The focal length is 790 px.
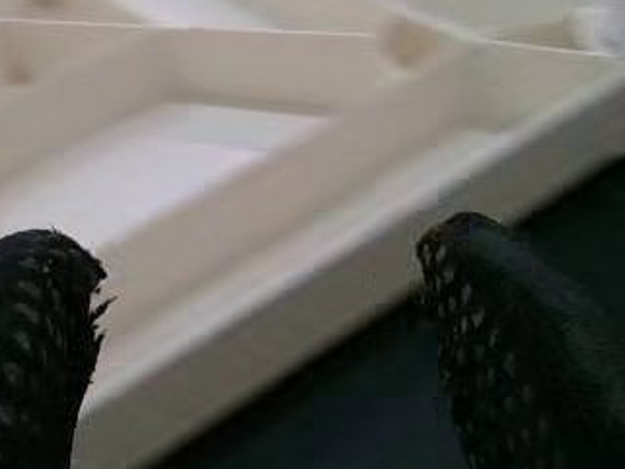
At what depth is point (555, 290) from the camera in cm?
7.8

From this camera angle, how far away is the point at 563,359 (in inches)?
2.79

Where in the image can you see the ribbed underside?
(148,86)

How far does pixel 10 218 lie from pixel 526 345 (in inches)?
8.03

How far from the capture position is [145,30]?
0.272 m

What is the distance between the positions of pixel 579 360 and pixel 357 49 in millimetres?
202

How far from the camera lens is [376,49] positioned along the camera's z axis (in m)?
0.259

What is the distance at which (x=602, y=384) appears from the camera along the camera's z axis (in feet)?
0.222

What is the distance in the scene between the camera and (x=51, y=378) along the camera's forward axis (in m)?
0.071

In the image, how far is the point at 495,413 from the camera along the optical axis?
0.083 metres

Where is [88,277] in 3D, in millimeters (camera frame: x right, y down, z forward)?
(-27, 5, 93)

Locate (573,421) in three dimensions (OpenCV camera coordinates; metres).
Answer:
(0.021, 0.015, 0.068)

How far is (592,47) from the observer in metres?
0.235
